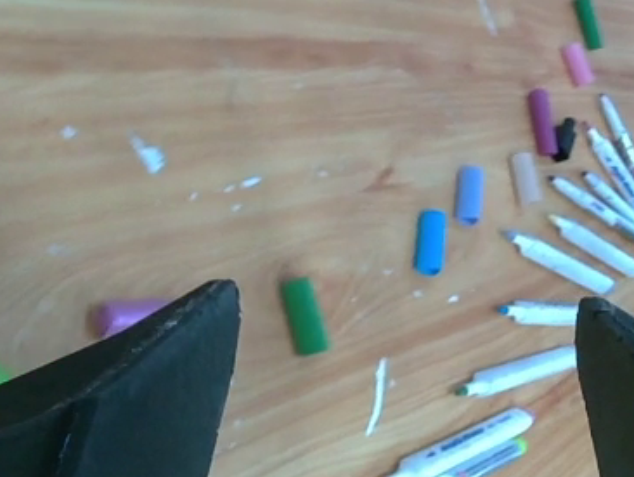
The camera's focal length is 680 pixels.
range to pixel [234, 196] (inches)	10.7
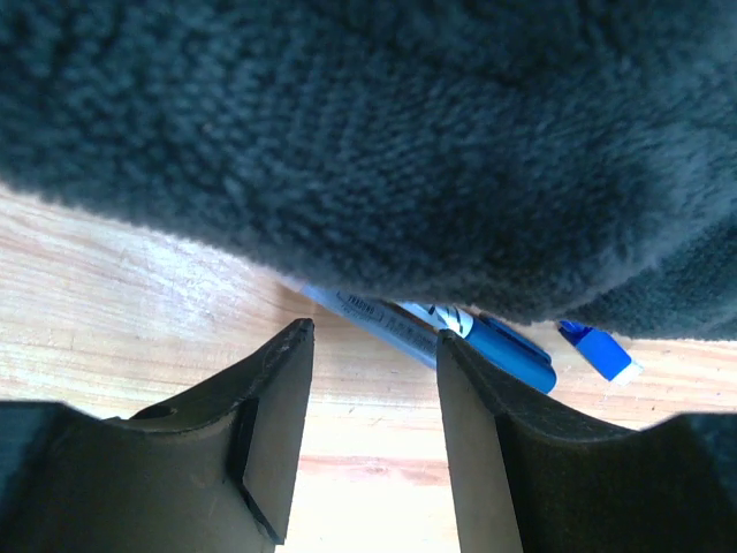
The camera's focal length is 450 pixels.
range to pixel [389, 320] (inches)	5.9
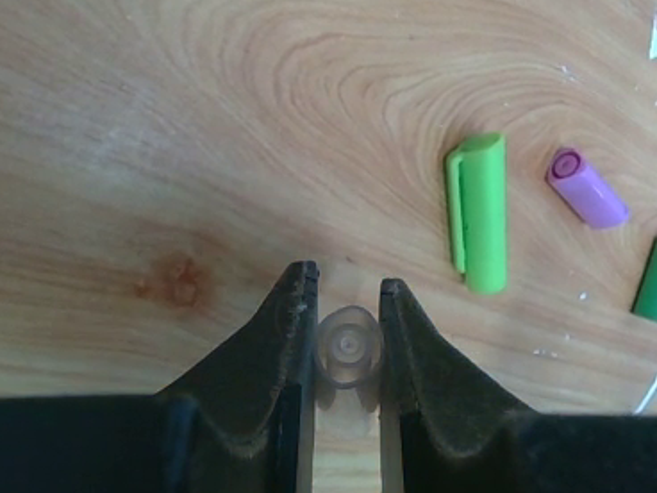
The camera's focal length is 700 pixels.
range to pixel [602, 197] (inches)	8.0
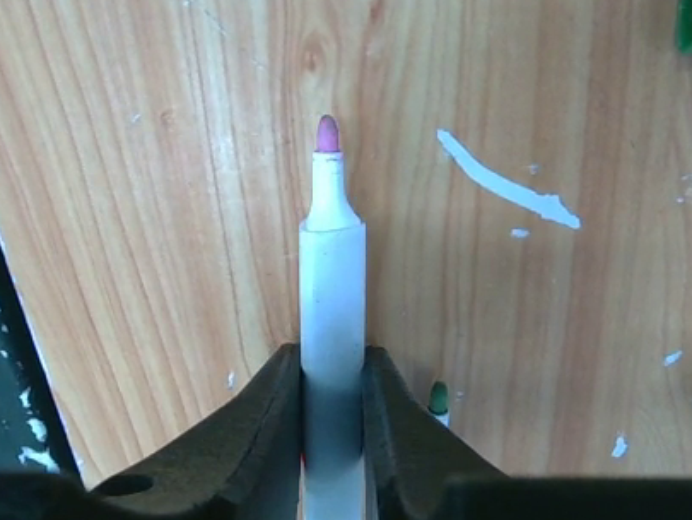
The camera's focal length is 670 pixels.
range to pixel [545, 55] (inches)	4.7
